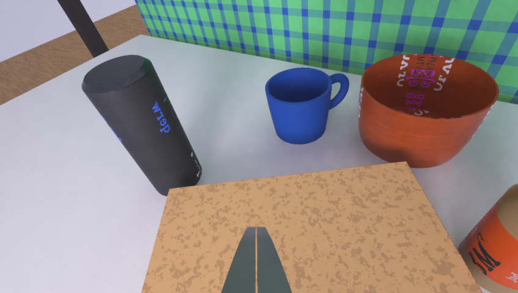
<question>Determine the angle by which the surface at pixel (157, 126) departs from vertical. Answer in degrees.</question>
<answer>0</answer>
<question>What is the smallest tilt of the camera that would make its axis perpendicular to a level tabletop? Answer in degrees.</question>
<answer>46</answer>
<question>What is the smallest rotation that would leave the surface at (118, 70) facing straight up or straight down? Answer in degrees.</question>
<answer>0</answer>
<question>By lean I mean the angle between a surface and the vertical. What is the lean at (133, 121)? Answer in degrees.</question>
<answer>0</answer>
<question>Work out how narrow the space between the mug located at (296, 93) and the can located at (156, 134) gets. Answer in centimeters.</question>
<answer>9</answer>
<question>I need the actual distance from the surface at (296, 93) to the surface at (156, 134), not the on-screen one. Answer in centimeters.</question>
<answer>18</answer>
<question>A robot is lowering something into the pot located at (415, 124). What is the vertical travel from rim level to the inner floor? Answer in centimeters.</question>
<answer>6</answer>
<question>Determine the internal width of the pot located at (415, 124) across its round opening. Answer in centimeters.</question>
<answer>10</answer>
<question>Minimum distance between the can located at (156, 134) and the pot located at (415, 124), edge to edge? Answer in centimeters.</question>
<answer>17</answer>
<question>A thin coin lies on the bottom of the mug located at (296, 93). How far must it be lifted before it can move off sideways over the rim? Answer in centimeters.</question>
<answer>5</answer>
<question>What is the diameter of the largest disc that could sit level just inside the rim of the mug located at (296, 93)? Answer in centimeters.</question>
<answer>6</answer>
